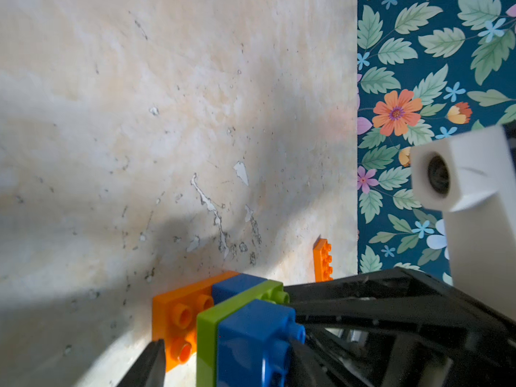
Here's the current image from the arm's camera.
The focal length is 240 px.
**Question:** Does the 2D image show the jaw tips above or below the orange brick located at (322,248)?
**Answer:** Below

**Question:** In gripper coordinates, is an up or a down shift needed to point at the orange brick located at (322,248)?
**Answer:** Down

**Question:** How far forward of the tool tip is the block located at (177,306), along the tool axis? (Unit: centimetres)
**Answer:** 2.0cm

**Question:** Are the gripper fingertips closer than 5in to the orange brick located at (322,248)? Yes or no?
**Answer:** No

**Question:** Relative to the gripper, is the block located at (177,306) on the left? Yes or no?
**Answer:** Yes

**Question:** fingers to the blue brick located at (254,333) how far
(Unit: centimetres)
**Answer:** 2.0cm

